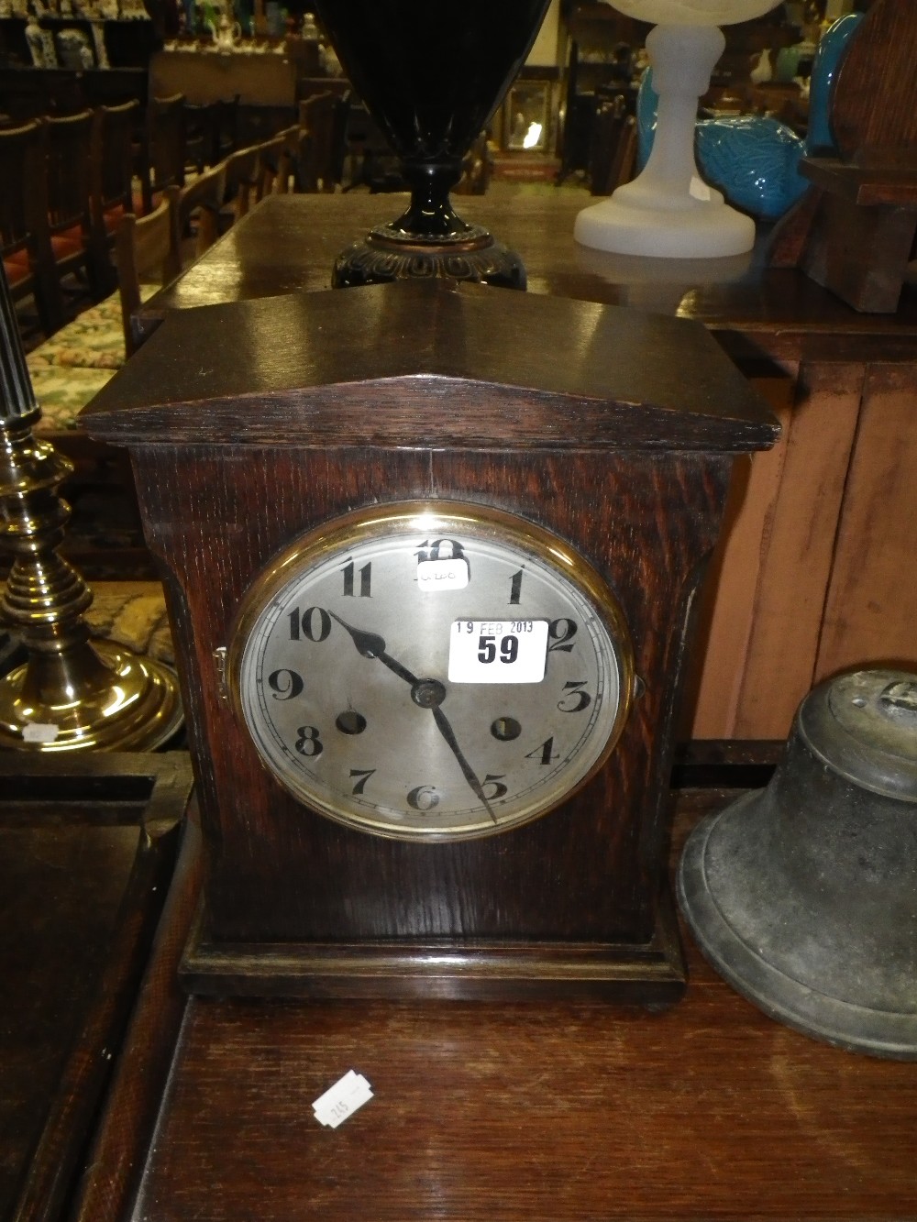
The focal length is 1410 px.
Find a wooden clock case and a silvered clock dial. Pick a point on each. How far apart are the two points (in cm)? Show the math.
Wooden clock case: pixel (465, 437), depth ≈ 54.4 cm
Silvered clock dial: pixel (429, 670), depth ≈ 59.7 cm
Offset across the image ≈ 9.3 cm
Depth offset = 59.7 − 54.4 = 5.3 cm
Straight-line distance = √(offset across the image² + depth offset²) = √(9.3² + 5.3²) = 10.7 cm
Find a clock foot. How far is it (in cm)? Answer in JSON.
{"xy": [447, 969], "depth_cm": 66.0}
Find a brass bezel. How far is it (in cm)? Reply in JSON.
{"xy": [443, 525], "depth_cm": 56.5}
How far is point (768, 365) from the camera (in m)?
0.80
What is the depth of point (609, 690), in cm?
60.2
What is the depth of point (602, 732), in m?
0.61
